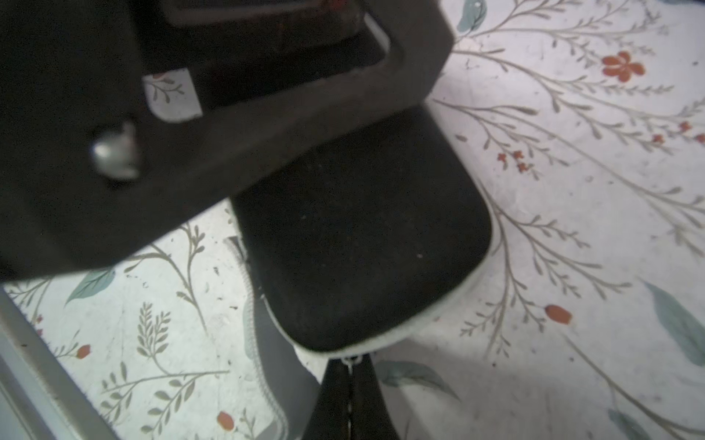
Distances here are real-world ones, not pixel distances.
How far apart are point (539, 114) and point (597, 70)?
0.030 m

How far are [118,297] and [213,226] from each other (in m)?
0.062

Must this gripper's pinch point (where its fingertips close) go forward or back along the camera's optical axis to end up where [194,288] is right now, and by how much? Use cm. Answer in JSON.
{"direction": "forward", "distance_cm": 2.6}

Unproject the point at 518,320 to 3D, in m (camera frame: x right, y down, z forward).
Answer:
(0.063, 0.036, 0.091)

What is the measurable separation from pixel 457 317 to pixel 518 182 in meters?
0.058

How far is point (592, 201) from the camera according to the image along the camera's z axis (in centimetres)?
9.5

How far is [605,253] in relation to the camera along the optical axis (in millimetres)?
90

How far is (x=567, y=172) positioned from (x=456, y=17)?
89 mm

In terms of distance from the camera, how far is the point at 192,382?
111 mm

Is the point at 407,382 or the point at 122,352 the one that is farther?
the point at 122,352

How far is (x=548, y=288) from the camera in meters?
0.092

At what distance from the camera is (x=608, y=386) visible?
0.270 ft

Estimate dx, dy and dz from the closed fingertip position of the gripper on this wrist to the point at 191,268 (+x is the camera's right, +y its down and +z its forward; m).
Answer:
(-0.080, -0.026, 0.029)

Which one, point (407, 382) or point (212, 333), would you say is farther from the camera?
point (212, 333)

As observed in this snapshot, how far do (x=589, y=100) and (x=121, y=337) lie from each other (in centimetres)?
23.9

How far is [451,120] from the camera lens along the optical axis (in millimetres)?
114

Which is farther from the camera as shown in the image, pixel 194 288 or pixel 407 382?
pixel 194 288

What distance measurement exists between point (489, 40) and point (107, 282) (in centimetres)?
22.9

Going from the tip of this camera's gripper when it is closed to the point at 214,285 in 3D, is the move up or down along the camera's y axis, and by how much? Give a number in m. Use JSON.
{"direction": "up", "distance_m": 0.019}

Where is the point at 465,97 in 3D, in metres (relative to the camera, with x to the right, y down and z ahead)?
(0.054, -0.051, 0.115)

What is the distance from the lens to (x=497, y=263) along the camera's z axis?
0.318 ft

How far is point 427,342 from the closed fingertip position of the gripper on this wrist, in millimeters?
30

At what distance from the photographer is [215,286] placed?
11.9cm

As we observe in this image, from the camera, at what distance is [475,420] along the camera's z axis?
0.087 m

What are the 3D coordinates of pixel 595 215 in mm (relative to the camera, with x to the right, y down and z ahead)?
(94, 0, 94)
